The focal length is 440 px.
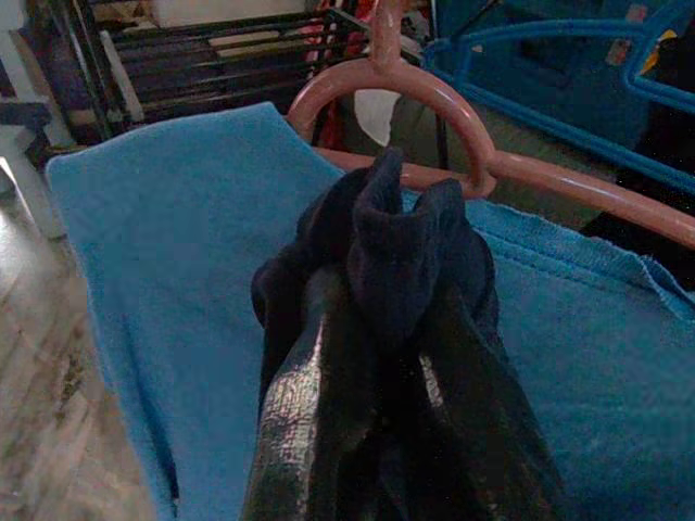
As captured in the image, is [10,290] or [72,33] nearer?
[72,33]

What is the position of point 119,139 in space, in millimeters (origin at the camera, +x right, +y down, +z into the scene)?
(-74, -39, 141)

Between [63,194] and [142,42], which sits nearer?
[63,194]

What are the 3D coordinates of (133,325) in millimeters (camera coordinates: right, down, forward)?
(-80, 24, 160)

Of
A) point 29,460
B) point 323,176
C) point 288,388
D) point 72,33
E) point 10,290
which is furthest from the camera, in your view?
point 10,290

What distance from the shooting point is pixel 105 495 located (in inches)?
26.85

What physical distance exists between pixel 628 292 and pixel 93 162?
174 millimetres

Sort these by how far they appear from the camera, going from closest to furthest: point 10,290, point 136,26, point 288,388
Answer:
point 288,388
point 10,290
point 136,26

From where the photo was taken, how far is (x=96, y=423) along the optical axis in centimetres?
76.2

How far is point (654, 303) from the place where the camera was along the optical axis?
0.132 meters

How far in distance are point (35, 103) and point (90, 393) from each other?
714 millimetres

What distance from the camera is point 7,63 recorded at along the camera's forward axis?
3.300ft

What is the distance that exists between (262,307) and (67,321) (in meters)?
0.990

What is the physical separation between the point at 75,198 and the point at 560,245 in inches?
6.23

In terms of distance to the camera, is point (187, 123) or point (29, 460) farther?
point (29, 460)

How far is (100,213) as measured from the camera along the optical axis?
0.149 meters

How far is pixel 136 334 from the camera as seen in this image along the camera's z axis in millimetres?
161

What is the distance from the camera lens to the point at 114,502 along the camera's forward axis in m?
0.676

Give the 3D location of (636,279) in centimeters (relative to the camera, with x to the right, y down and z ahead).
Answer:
(8.6, 0.6, 13.1)

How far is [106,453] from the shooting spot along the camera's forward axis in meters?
0.728

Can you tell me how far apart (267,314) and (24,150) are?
3.718 ft

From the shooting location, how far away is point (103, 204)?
0.148 metres

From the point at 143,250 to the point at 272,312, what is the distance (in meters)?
0.085
